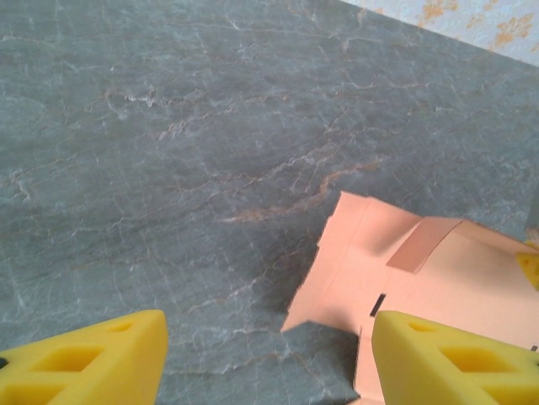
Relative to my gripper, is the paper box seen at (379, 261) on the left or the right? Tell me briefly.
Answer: From what I can see, right.
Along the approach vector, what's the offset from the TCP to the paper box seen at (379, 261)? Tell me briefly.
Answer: Estimated 0.126 m.
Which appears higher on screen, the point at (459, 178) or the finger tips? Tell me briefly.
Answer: The point at (459, 178) is higher in the camera image.
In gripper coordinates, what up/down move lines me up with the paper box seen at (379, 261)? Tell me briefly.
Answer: It's 0.068 m down in the gripper's frame.
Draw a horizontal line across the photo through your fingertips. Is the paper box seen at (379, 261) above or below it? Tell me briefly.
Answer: The paper box seen at (379, 261) appears above the fingertips in the photo.
